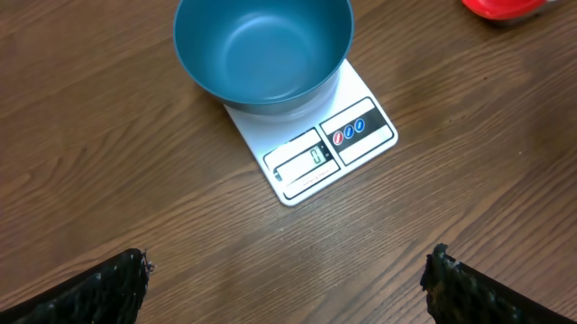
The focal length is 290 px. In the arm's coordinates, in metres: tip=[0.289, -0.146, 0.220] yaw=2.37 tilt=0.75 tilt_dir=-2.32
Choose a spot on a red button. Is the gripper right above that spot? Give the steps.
Red button: pixel (337, 138)
Spot straight below the gripper: (293, 255)
Offset right in the picture: about 0.049 m
Offset up in the picture: about 0.124 m
Picture right, in the arm's axes = (cos(yaw), sin(yaw)) = (cos(2.37), sin(2.37)) = (-0.717, 0.697)
Picture up, in the arm's axes = (-sin(yaw), cos(yaw)) = (-0.697, -0.717)
Move = offset right * picture right + offset up * picture up = 0.049 * (-0.717, 0.697) + 0.124 * (-0.697, -0.717) = (-0.122, -0.055) m
Goal = tip + move = (0.289, -0.146) + (-0.122, -0.055) = (0.167, -0.201) m
Length of the move = sqrt((-0.122)^2 + (-0.055)^2) = 0.134 m
Lined up (within 0.02 m)? 0.134 >= 0.02, so no
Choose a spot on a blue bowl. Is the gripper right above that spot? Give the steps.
Blue bowl: pixel (263, 49)
Spot straight below the gripper: (293, 255)
Offset right in the picture: about -0.034 m
Offset up in the picture: about 0.224 m
Picture right, in the arm's axes = (cos(yaw), sin(yaw)) = (cos(2.37), sin(2.37)) = (-0.717, 0.697)
Picture up, in the arm's axes = (-sin(yaw), cos(yaw)) = (-0.697, -0.717)
Move = offset right * picture right + offset up * picture up = -0.034 * (-0.717, 0.697) + 0.224 * (-0.697, -0.717) = (-0.132, -0.184) m
Goal = tip + move = (0.289, -0.146) + (-0.132, -0.184) = (0.157, -0.330) m
Length of the move = sqrt((-0.132)^2 + (-0.184)^2) = 0.226 m
Lined up (within 0.02 m)? 0.226 >= 0.02, so no
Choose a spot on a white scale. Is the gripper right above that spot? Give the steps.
White scale: pixel (311, 143)
Spot straight below the gripper: (293, 255)
Offset right in the picture: about 0.020 m
Offset up in the picture: about 0.119 m
Picture right, in the arm's axes = (cos(yaw), sin(yaw)) = (cos(2.37), sin(2.37)) = (-0.717, 0.697)
Picture up, in the arm's axes = (-sin(yaw), cos(yaw)) = (-0.697, -0.717)
Move = offset right * picture right + offset up * picture up = 0.020 * (-0.717, 0.697) + 0.119 * (-0.697, -0.717) = (-0.097, -0.071) m
Goal = tip + move = (0.289, -0.146) + (-0.097, -0.071) = (0.192, -0.217) m
Length of the move = sqrt((-0.097)^2 + (-0.071)^2) = 0.120 m
Lined up (within 0.02 m)? 0.120 >= 0.02, so no
